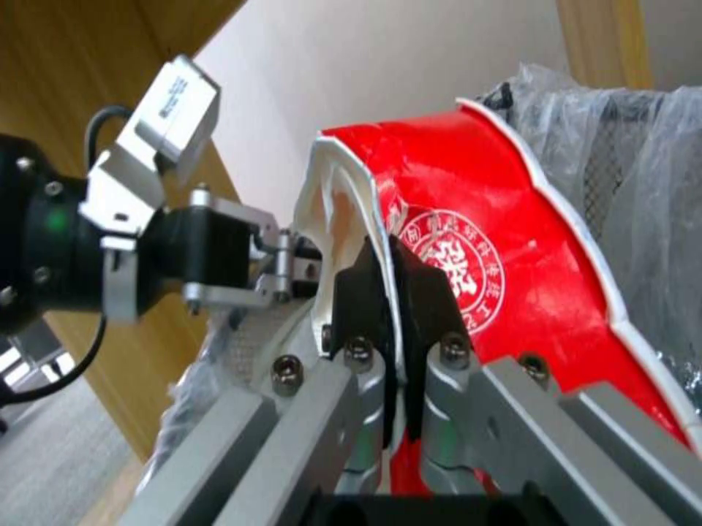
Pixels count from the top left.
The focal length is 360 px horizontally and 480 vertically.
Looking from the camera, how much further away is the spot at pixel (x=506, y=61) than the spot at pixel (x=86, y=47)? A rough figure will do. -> That's about 8 inches.
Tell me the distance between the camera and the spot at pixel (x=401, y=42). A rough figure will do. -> The spot at pixel (x=401, y=42) sits about 30 inches away.
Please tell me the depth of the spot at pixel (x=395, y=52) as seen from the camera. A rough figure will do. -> The depth is 31 inches.
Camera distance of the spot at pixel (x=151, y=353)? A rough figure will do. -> It's roughly 20 inches from the lens.
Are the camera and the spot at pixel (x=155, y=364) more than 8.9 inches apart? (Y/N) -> Y
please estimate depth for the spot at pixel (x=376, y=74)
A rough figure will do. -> Depth: 32 inches.
